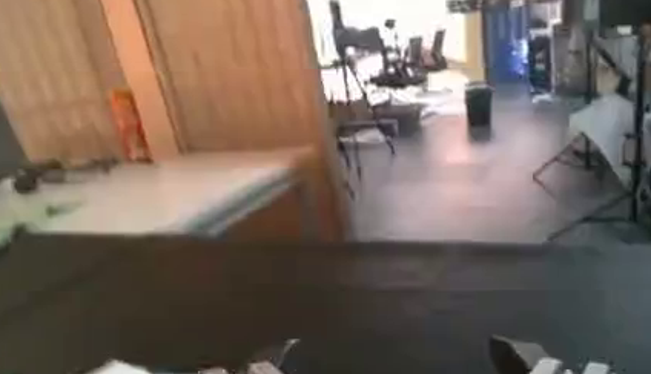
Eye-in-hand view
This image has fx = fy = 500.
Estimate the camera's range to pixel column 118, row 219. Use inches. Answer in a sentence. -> The distance between the lens and pixel column 118, row 219 is 39.0 inches.
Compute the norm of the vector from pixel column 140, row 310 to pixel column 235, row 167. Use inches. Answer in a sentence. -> The estimated distance from pixel column 235, row 167 to pixel column 140, row 310 is 28.0 inches.
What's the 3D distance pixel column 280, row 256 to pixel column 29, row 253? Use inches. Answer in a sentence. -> A string stretched from pixel column 280, row 256 to pixel column 29, row 253 would measure 19.3 inches.
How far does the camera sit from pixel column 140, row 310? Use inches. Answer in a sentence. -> From where the picture was taken, pixel column 140, row 310 is about 23.5 inches away.
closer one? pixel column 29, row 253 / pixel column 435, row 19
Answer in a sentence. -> Weighing pixel column 29, row 253 against pixel column 435, row 19 for camera distance, the nearer is pixel column 29, row 253.
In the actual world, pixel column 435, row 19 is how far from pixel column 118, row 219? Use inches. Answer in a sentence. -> The 3D distance between pixel column 435, row 19 and pixel column 118, row 219 comes to 226.3 inches.
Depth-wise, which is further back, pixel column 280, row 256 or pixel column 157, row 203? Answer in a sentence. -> Given pixel column 280, row 256 and pixel column 157, row 203, the farther one from the lens is pixel column 157, row 203.
